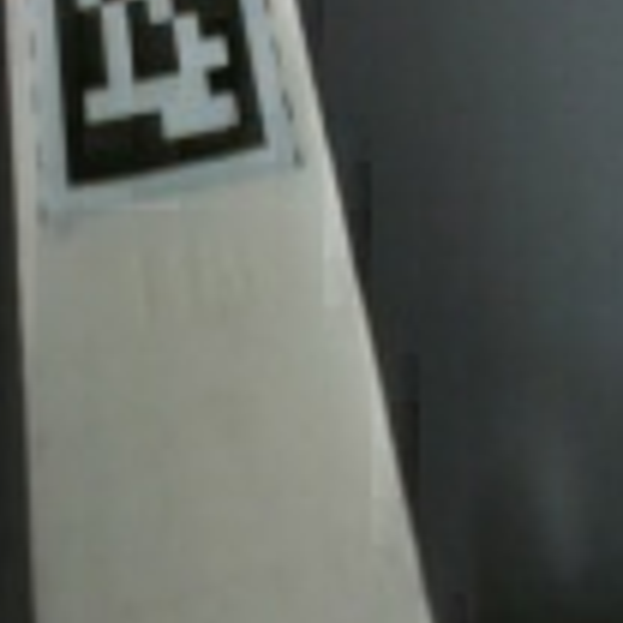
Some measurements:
<question>What's the straight distance from point (x=590, y=44) over to point (x=536, y=128), in cm? Tell me briefly.</question>
<answer>The segment joining point (x=590, y=44) and point (x=536, y=128) has a length of 2.4 cm.</answer>
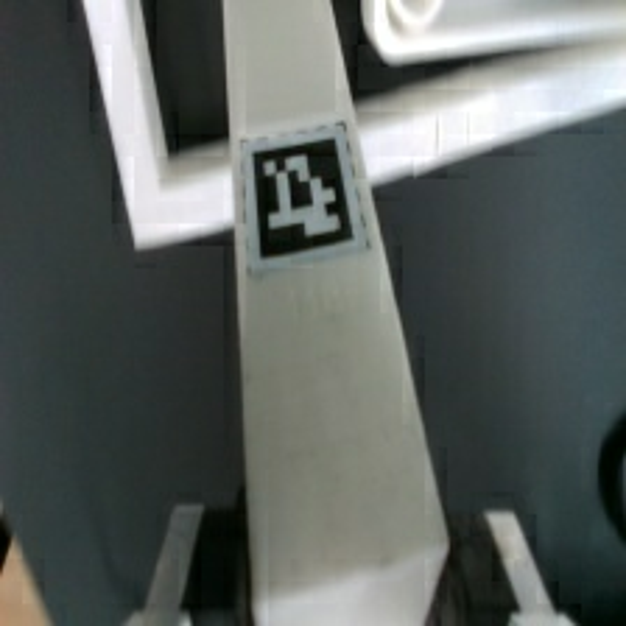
<question>What's the straight distance from point (x=456, y=124) over to point (x=166, y=29), in cm? Tell me briefly.</question>
<answer>The segment joining point (x=456, y=124) and point (x=166, y=29) has a length of 17.6 cm.</answer>
